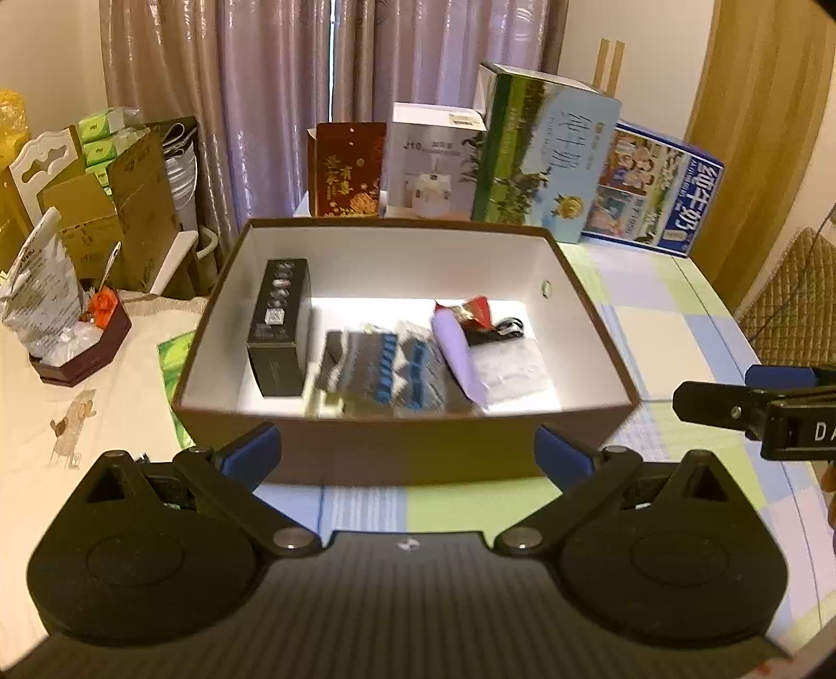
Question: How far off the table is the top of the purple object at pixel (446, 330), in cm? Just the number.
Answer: 5.1

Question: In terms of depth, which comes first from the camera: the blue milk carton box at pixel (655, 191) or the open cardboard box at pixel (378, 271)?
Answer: open cardboard box

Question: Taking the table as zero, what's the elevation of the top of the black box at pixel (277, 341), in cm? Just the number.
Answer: 8.2

